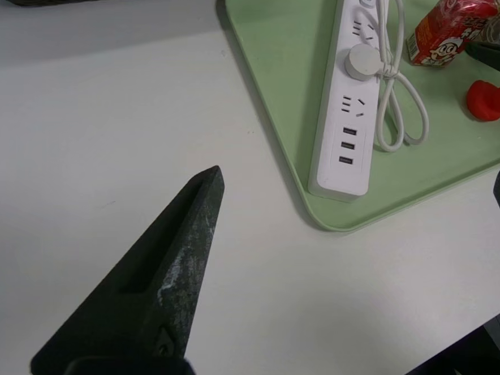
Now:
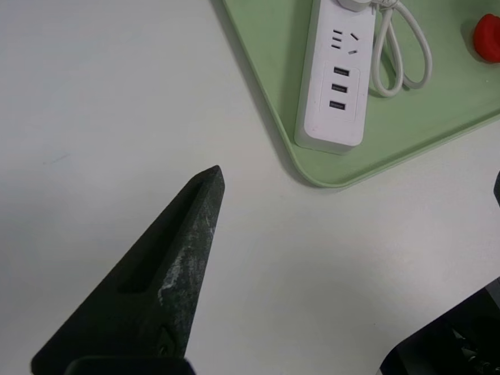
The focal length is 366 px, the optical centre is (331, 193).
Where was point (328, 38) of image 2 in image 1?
[338, 103]
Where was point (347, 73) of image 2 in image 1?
[355, 133]
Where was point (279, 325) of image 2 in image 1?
[290, 356]
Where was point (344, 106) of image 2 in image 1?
[351, 161]
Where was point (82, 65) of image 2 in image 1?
[133, 125]
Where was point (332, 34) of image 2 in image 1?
[342, 99]
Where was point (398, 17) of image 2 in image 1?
[399, 85]
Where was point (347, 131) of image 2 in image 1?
[354, 182]
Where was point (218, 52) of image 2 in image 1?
[245, 114]
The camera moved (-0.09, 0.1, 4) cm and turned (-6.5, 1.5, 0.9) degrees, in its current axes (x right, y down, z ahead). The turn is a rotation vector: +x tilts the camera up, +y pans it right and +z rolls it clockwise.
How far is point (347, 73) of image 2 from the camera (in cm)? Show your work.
Same point in image 1: (355, 133)
Lens distortion: small
Without the rotation = (355, 133) rotated by (6.5, -1.5, -0.9) degrees = (345, 89)
Disparity in y = 89 - 73 = 16 px
Pixels from centre = 89 - 193 = -104 px
Depth = (focal length · move down - pixels from centre · move ahead) / disparity = (366 · 0.1 - (-104) · 4) / 16 = (36.6 - (-416)) / 16 = 452.6 / 16 = 28.3 cm
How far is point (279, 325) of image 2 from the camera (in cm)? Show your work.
Same point in image 1: (290, 356)
Lens distortion: small
Without the rotation = (290, 356) rotated by (6.5, -1.5, -0.9) degrees = (284, 310)
Disparity in y = 310 - 325 = -15 px
Pixels from centre = 310 - 193 = 117 px
Depth = (focal length · move down - pixels from centre · move ahead) / disparity = (366 · 0.1 - 117 · 4) / (-15) = (36.6 - 468) / (-15) = -431.4 / (-15) = 28.8 cm
